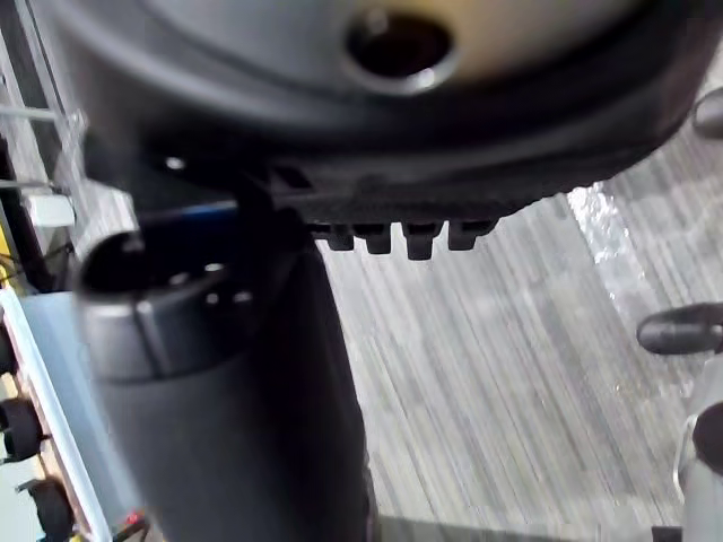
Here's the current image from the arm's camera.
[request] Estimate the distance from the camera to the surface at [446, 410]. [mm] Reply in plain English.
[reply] The z-distance from the camera to the surface at [446, 410] is 787 mm.
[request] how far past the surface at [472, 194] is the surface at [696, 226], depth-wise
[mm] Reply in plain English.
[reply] Relative to the camera, the surface at [696, 226] is deeper than the surface at [472, 194] by 425 mm.
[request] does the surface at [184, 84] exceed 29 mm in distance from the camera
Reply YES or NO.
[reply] YES
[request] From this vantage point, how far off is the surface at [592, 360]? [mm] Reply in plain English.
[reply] From the lens, the surface at [592, 360] is about 599 mm away.
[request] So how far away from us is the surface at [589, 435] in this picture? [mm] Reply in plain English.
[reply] From where the picture was taken, the surface at [589, 435] is about 620 mm away.
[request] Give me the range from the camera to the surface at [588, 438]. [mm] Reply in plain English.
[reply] The surface at [588, 438] sits 622 mm from the camera.
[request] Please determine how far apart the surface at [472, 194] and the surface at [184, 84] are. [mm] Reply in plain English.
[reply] Taking depth into account, the surface at [472, 194] and the surface at [184, 84] are 46 mm apart.
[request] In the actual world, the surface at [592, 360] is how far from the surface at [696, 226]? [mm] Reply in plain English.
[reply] The segment joining the surface at [592, 360] and the surface at [696, 226] has a length of 260 mm.
